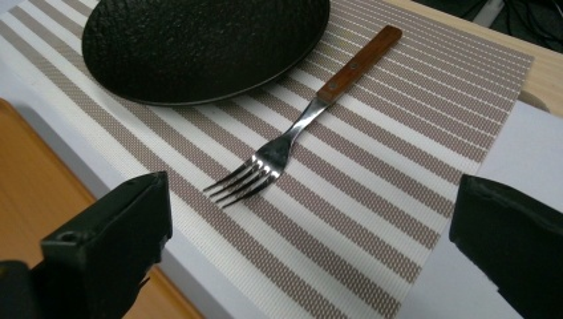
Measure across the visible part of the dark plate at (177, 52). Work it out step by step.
True size ≈ 18.0 cm
Opposite edges: (82, 53), (307, 53)
Apparent size = 307 − 82 = 225 px
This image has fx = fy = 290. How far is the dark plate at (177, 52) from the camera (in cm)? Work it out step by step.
Distance from the camera = focal length × true size ÷ apparent size = 290 × 18.0 ÷ 225 = 23.2 cm
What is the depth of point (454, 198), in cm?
17.5
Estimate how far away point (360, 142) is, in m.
0.199
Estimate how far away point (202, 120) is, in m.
0.217
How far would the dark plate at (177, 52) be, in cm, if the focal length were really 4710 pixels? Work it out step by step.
Distance from the camera = focal length × true size ÷ apparent size = 4710 × 18.0 ÷ 225 = 376.8 cm
